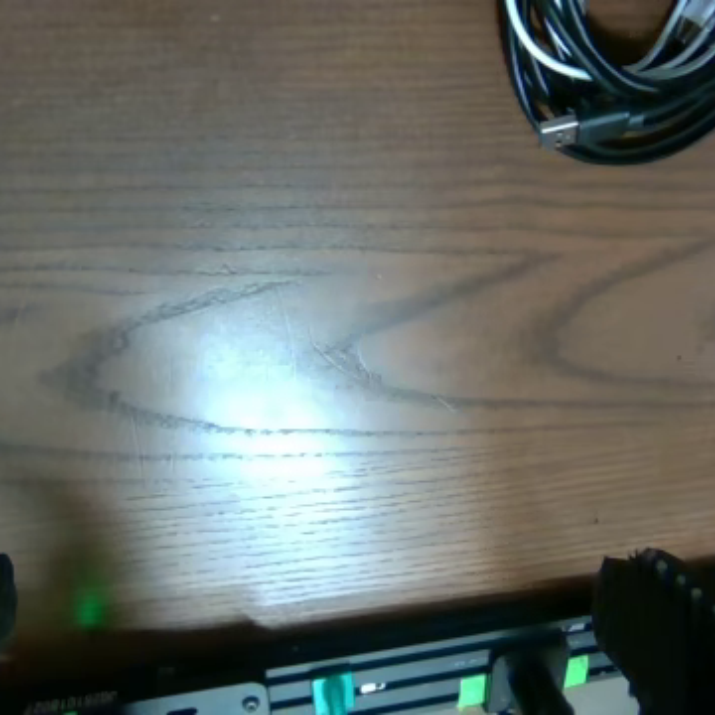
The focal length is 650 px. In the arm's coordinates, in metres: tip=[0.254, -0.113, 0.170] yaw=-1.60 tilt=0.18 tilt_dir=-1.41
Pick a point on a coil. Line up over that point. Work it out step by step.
Coil: at (622, 80)
Going straight down, the gripper lands at: (225, 258)
Gap right in the image ≈ 0.144 m
Gap up in the image ≈ 0.068 m
Image right, in the arm's axes = (cos(yaw), sin(yaw)) = (cos(-1.60), sin(-1.60)) = (-0.029, -1.000)
Image up, in the arm's axes = (-sin(yaw), cos(yaw)) = (1.000, -0.029)
Move = gap right × image right + gap up × image up = 0.144 × (-0.029, -1.000) + 0.068 × (1.000, -0.029) = (0.064, -0.146) m
New position = tip + move = (0.254, -0.113) + (0.064, -0.146) = (0.318, -0.259) m
Distance to move = √(0.064² + (-0.146)²) = 0.159 m
Lined up to begin with (within 0.02 m)? 0.159 ≥ 0.02, so no
